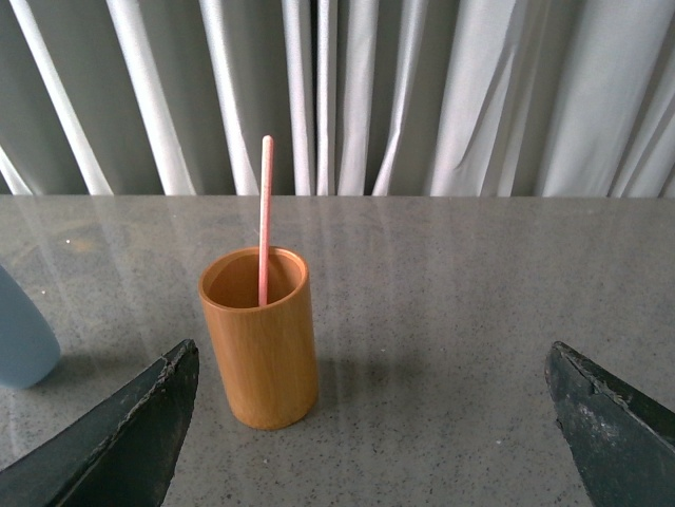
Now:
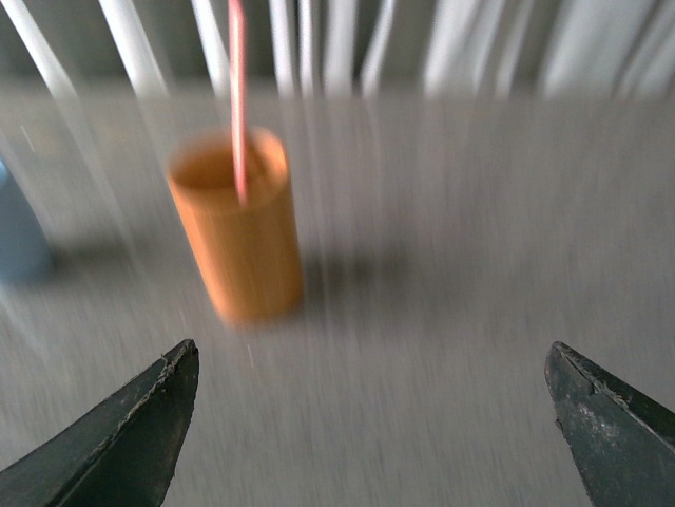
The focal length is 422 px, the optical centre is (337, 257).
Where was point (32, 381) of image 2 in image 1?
out of view
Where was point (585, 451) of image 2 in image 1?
on the gripper
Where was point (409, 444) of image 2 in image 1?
out of view
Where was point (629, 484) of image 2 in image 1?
on the gripper
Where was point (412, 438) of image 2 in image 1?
out of view
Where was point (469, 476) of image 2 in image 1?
out of view
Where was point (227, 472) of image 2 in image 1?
out of view
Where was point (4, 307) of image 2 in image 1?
hidden
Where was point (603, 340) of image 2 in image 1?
out of view
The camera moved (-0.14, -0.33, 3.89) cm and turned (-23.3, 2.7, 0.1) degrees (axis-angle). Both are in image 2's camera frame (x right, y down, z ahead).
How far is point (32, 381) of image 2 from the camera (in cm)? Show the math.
In image 1: out of view, so can't triangulate
Estimated depth ≈ 28.3 cm
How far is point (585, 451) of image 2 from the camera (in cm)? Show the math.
In image 1: it moves with the camera, so can't triangulate
Estimated depth ≈ 8.5 cm
